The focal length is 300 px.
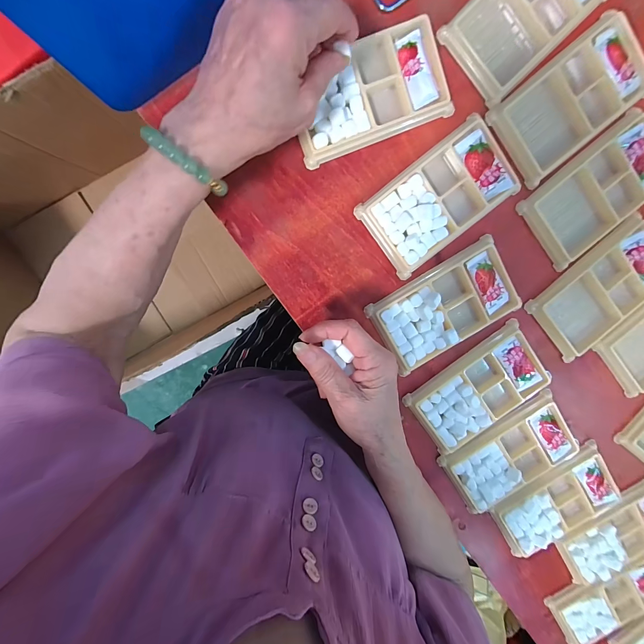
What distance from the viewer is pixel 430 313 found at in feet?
0.927

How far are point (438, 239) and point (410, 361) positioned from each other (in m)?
0.117

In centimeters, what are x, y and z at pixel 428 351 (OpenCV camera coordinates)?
(10.4, 2.9, 29.3)

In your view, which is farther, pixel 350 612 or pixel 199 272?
pixel 199 272

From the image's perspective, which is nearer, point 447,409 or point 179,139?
point 179,139

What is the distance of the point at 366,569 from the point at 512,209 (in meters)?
0.336

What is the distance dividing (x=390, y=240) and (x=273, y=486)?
0.767 ft

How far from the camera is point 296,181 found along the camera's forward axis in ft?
0.875

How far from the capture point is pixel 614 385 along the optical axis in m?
0.322

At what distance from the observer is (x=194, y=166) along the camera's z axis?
7.52 inches

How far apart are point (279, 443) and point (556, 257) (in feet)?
1.049

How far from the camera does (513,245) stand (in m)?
0.292

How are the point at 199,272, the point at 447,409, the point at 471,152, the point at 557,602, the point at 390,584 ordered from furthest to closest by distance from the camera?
the point at 199,272, the point at 557,602, the point at 447,409, the point at 471,152, the point at 390,584

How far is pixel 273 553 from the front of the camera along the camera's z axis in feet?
0.658

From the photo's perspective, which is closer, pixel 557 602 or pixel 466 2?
pixel 466 2

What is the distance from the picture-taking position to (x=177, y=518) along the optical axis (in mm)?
193

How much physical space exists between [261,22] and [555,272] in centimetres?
31.7

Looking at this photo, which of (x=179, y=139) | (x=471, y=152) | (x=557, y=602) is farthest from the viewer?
(x=557, y=602)

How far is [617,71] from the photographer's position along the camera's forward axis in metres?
0.262

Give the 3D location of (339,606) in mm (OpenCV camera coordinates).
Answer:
(11, 184, 194)

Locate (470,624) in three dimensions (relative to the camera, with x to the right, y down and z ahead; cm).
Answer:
(12.6, 25.7, 25.4)

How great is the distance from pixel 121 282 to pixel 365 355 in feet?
0.622

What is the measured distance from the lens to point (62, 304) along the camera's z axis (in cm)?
21.7
